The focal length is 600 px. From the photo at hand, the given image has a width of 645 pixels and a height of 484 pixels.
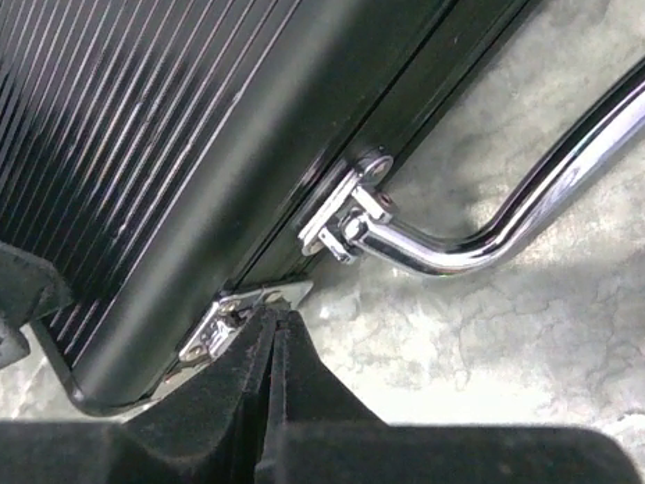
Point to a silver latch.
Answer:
(235, 320)

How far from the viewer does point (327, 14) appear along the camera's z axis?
0.11m

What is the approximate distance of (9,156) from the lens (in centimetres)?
18.2

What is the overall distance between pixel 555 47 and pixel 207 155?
0.290 feet

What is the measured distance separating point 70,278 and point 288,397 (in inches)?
4.09

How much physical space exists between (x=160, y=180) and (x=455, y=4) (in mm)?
75

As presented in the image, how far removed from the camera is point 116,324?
0.517ft

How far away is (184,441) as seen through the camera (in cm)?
7.1

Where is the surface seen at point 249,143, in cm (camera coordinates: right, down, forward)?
(-1.6, -2.1, 12.7)

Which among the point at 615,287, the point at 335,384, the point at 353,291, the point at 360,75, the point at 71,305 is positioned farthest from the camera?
the point at 353,291

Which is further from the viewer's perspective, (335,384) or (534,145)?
(534,145)

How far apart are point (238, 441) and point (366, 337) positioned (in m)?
0.12

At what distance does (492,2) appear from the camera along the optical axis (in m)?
0.13

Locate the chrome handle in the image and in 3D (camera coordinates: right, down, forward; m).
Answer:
(590,153), at (0.061, -0.020, 0.140)

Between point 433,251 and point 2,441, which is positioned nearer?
point 2,441

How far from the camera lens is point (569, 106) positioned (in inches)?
5.86

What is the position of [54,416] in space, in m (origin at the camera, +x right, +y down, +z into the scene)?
(-0.137, 0.089, 0.302)

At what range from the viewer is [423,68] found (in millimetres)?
131

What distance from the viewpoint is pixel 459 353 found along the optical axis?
171 mm
